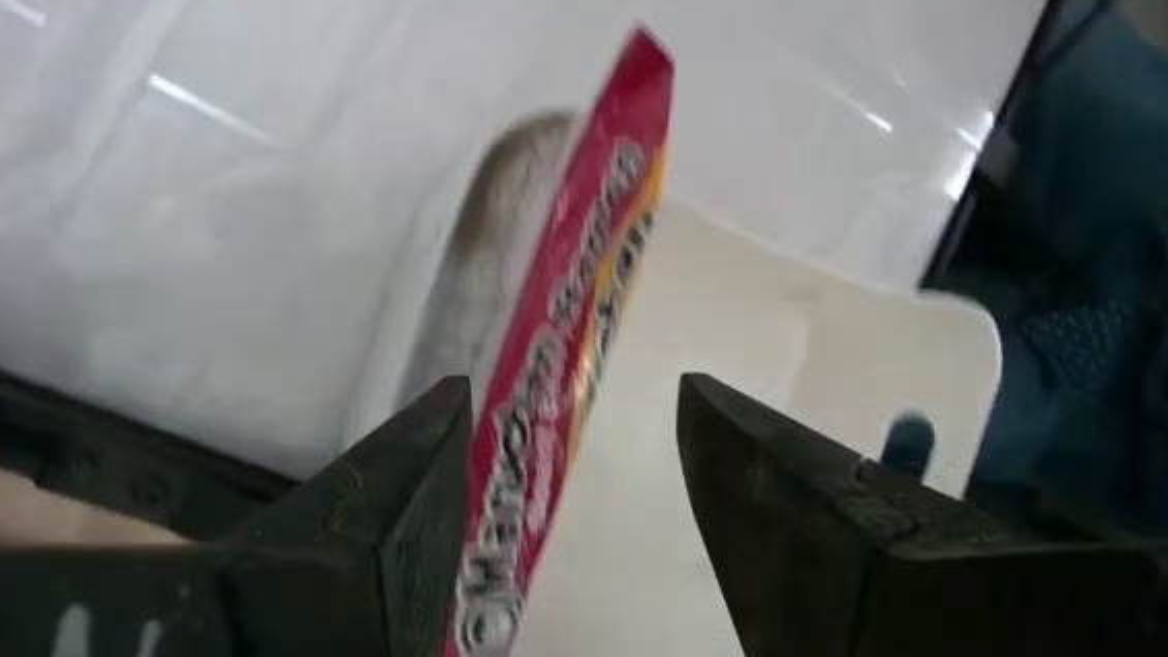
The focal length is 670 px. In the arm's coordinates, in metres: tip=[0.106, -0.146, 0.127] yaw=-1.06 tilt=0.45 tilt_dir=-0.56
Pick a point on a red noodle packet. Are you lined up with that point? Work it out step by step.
Red noodle packet: pixel (563, 346)
Going straight down, the gripper lands at: (514, 367)
Gap right in the image ≈ 0.011 m
Gap up in the image ≈ 0.004 m
Image right, in the arm's axes = (cos(yaw), sin(yaw)) = (cos(-1.06), sin(-1.06)) = (0.489, -0.872)
Image up, in the arm's axes = (-sin(yaw), cos(yaw)) = (0.872, 0.489)
Move = gap right · image right + gap up · image up = 0.011 · (0.489, -0.872) + 0.004 · (0.872, 0.489) = (0.009, -0.008) m
Target = tip + move = (0.106, -0.146) + (0.009, -0.008) = (0.115, -0.154) m
Distance to move = √(0.009² + (-0.008)²) = 0.012 m
Lined up (within 0.02 m)? 0.012 < 0.02, so yes
